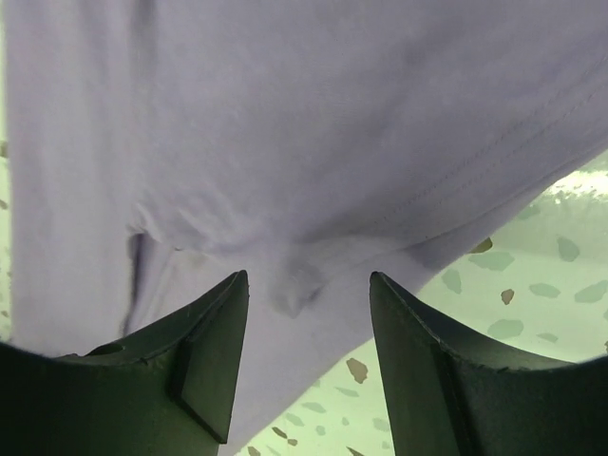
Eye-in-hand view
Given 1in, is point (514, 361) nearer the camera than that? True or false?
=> false
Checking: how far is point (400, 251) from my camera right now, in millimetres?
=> Looks like 173mm.
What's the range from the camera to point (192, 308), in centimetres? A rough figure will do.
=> 10cm.
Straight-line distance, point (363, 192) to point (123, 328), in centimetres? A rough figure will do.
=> Somewhere around 21cm.
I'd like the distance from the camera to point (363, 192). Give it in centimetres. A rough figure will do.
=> 16cm or so.
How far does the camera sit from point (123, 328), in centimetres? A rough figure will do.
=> It's roughly 27cm from the lens.
